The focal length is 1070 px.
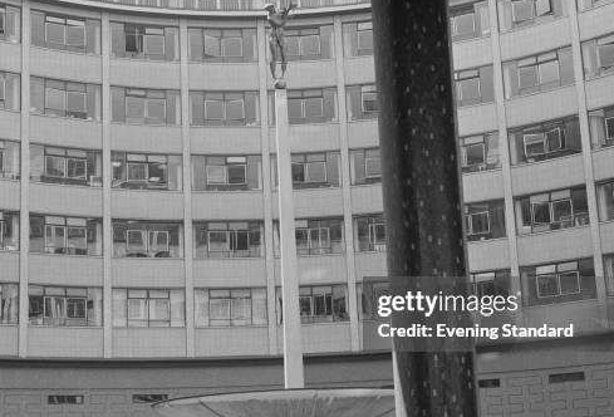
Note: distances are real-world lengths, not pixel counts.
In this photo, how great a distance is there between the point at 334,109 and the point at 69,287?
13199 mm

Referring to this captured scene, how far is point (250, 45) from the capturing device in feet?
151

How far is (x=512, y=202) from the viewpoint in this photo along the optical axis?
139ft

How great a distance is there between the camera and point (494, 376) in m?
41.5

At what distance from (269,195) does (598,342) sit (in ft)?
47.1

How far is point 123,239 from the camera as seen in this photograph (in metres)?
43.1

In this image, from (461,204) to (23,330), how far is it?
39.2 m

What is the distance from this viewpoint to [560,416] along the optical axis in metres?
39.9

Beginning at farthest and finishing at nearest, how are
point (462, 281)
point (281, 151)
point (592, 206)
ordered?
point (592, 206) > point (281, 151) > point (462, 281)

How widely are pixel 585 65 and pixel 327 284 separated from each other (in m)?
13.3

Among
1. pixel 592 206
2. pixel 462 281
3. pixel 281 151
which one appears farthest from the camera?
pixel 592 206

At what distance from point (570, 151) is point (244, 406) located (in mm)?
25676

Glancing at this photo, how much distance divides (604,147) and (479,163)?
200 inches

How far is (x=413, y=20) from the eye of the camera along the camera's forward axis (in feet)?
10.3

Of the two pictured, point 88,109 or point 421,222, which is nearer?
point 421,222

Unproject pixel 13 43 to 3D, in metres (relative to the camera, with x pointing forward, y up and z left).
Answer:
(42.57, 6.58, 11.71)

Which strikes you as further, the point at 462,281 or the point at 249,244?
the point at 249,244

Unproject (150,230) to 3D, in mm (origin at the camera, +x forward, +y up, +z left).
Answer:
(43540, -897, 6407)

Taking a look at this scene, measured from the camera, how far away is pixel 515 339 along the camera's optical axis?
150 inches

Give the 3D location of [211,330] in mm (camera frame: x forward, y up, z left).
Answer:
(43034, -4943, 3853)

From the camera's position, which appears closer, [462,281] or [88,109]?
[462,281]

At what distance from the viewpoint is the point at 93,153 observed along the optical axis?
43472 mm

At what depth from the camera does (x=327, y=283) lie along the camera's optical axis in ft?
143
